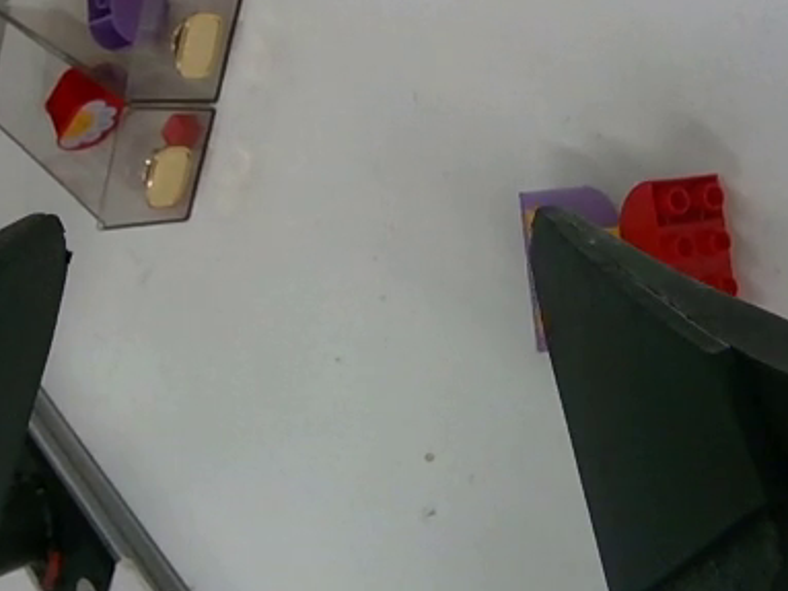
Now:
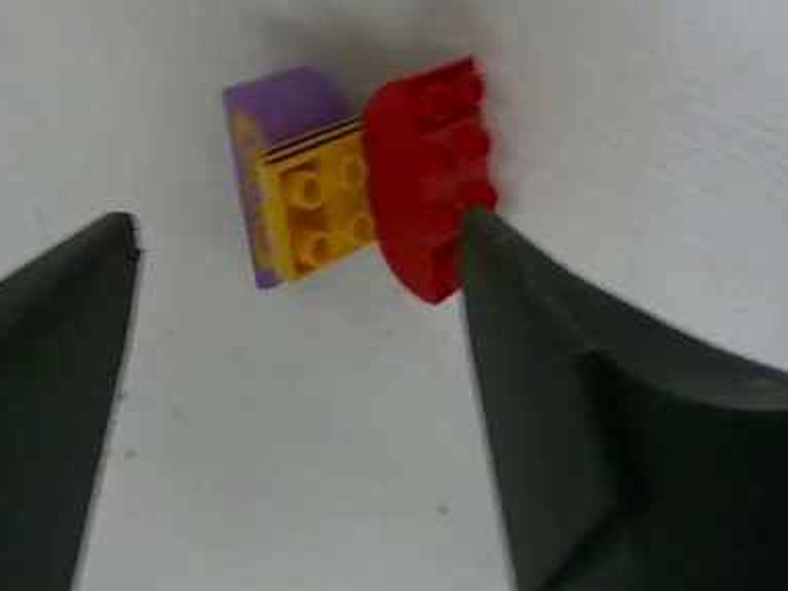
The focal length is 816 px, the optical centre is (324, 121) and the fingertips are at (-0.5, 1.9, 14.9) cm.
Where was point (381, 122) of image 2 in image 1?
[631, 216]
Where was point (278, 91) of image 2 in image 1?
[561, 199]
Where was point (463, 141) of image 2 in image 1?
[703, 236]
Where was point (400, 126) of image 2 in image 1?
[645, 219]
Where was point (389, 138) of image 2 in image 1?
[637, 229]
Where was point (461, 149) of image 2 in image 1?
[700, 243]
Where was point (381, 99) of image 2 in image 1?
[632, 198]
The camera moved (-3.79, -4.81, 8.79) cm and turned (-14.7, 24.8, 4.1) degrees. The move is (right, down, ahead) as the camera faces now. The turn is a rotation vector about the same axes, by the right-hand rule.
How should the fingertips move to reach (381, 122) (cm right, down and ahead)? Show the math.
Match in image 1: (631, 216)
Lens distortion: small
Corrected for the turn = (631, 216) rotated by (14.7, -24.8, -4.1) degrees = (262, -6)
Disparity in y = -6 - 122 = -128 px
Pixels from centre = -6 - 121 = -127 px
Depth = (focal length * move down - pixels from centre * move ahead) / disparity = (816 * (-4.81) - (-127) * 8.79) / (-128) = (-3924.96 - (-1116.33)) / (-128) = -2808.63 / (-128) = 21.9 cm
Right of the camera = (x - centre x) * depth / focal length = (381 - 324) * 21.9 / 816 = 1.5 cm
Down from the camera = (y - centre y) * depth / focal length = (122 - 121) * 21.9 / 816 = 0.0 cm
From the fingertips = (right, down, depth) - fingertips = (1.5, 0.0, 21.9) - (-0.5, 1.9, 14.9) = (2.0, -1.9, 7.0) cm
If I closed now, would that point be between the fingertips? no
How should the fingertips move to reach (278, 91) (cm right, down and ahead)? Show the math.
Match in image 1: (561, 199)
Lens distortion: small
Corrected for the turn = (561, 199) rotated by (14.7, -24.8, -4.1) degrees = (197, -18)
Disparity in y = -18 - 91 = -109 px
Pixels from centre = -18 - 121 = -139 px
Depth = (focal length * move down - pixels from centre * move ahead) / disparity = (816 * (-4.81) - (-139) * 8.79) / (-109) = (-3924.96 - (-1221.81)) / (-109) = -2703.15 / (-109) = 24.8 cm
Right of the camera = (x - centre x) * depth / focal length = (278 - 324) * 24.8 / 816 = -1.4 cm
Down from the camera = (y - centre y) * depth / focal length = (91 - 121) * 24.8 / 816 = -0.9 cm
From the fingertips = (right, down, depth) - fingertips = (-1.4, -0.9, 24.8) - (-0.5, 1.9, 14.9) = (-0.9, -2.8, 9.9) cm
If I closed now, would that point be between the fingertips? no
